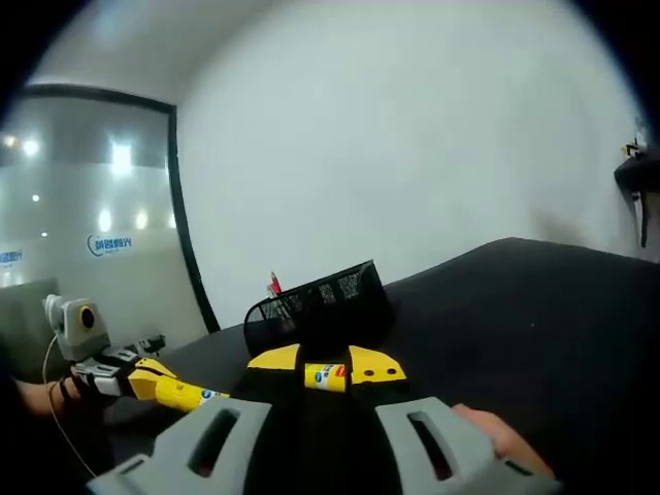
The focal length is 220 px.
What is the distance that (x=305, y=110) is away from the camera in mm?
673

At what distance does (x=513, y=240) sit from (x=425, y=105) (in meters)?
0.459

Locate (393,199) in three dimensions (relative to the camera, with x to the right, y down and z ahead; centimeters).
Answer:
(19.0, -13.5, 59.6)

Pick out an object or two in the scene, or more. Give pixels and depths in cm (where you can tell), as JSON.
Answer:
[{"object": "glass partition", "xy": [93, 227]}, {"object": "holder", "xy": [320, 302], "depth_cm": 34.7}]

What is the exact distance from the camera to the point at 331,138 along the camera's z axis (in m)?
0.649

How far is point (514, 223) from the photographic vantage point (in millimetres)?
449

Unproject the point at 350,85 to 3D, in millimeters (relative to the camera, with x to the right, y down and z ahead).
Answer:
(79, -556, 599)

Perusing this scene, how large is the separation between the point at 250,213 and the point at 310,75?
60.0cm

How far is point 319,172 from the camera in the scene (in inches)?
26.63

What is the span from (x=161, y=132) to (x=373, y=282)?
1.538 meters

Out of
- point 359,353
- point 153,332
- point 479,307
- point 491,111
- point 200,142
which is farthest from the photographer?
point 200,142

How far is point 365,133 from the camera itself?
1.982 feet

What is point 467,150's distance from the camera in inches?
19.04

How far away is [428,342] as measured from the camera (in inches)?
8.03

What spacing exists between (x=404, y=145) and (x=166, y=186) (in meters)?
1.209

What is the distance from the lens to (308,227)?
0.709 metres

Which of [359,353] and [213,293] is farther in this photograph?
[213,293]

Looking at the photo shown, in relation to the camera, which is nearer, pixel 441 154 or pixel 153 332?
pixel 441 154
